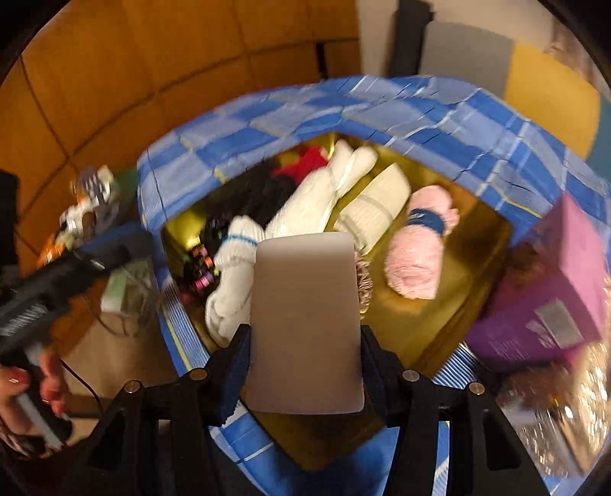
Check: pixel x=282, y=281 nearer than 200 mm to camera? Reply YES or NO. YES
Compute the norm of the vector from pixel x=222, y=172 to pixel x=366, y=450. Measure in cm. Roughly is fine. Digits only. 42
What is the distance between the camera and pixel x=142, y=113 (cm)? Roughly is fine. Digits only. 54
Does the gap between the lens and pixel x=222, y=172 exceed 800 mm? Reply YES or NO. NO
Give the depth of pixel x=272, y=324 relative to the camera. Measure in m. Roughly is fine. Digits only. 0.12
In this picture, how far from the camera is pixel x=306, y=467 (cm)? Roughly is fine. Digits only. 10
